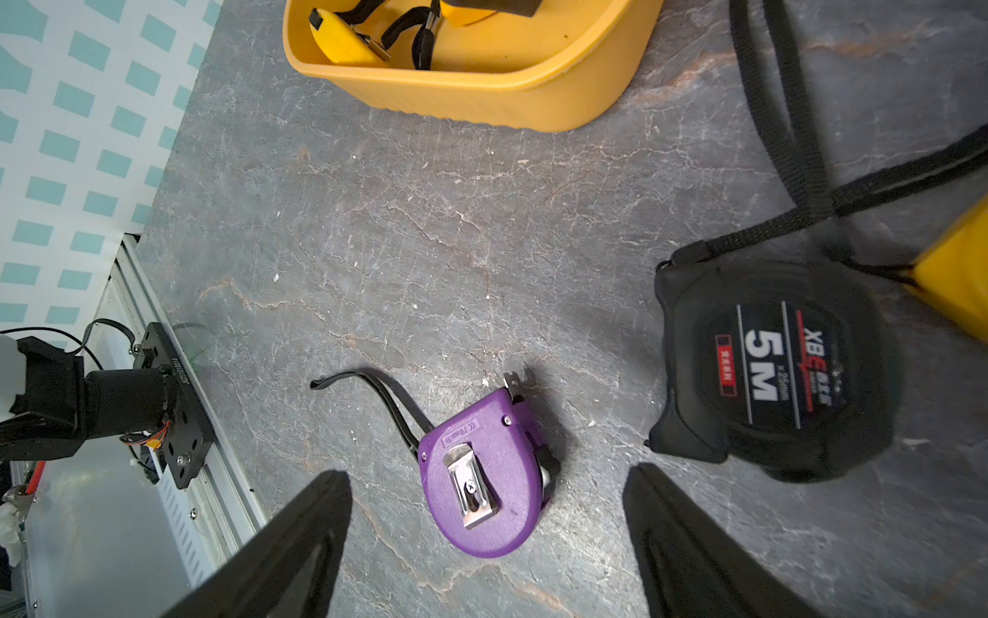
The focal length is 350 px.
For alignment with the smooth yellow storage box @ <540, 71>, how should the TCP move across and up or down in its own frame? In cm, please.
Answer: 2.1 cm to the right and 10.2 cm up
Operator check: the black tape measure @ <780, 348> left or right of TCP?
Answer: right
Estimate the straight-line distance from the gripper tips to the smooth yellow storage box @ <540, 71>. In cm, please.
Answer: around 14.7 cm
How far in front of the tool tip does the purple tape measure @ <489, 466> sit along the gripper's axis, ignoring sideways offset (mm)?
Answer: around 57 mm
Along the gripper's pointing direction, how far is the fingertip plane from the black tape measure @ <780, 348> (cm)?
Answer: around 3.2 cm
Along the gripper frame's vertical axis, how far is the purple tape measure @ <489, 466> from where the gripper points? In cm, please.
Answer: 5.9 cm down
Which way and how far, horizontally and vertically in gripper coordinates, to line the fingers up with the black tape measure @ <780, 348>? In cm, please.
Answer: 9.5 cm to the right and 2.4 cm up
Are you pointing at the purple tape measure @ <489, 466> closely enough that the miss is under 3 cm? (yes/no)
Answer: no
